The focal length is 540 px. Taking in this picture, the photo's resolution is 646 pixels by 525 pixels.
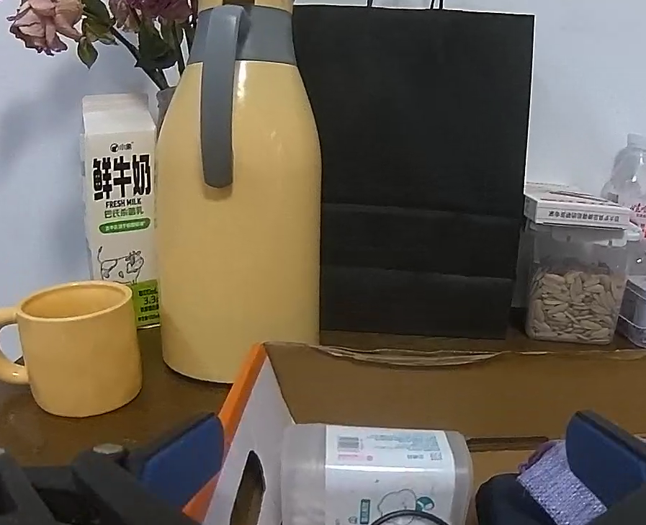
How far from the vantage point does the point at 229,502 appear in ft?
0.664

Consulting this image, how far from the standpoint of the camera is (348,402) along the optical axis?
330mm

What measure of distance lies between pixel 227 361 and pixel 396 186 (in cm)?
23.2

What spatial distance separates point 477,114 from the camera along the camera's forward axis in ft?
1.581

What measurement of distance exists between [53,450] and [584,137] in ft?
2.043

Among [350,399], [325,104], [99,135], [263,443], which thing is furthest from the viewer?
[325,104]

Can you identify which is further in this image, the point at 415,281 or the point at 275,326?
the point at 415,281

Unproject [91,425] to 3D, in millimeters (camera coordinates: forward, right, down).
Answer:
(347, -168, 113)

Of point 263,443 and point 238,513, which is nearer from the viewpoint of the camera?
point 238,513

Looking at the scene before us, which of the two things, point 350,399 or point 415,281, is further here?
point 415,281

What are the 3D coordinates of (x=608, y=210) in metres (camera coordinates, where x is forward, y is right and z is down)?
(0.448, 0.263, -0.051)

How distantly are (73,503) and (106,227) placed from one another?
0.440 meters

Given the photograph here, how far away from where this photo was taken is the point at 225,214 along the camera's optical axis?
383 millimetres

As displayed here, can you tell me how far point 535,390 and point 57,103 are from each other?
2.207ft

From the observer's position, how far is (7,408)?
1.174 ft

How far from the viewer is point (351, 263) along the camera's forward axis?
1.741ft

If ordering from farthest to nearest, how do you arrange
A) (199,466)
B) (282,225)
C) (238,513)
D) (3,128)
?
(3,128) → (282,225) → (238,513) → (199,466)

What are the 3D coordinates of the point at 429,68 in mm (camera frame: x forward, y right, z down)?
(485, 98, -186)

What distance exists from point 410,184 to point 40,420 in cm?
38.6

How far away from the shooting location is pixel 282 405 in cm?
32.2

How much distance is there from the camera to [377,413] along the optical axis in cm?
33.1

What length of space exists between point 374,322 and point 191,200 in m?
0.236

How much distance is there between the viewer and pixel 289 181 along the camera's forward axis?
0.399 meters
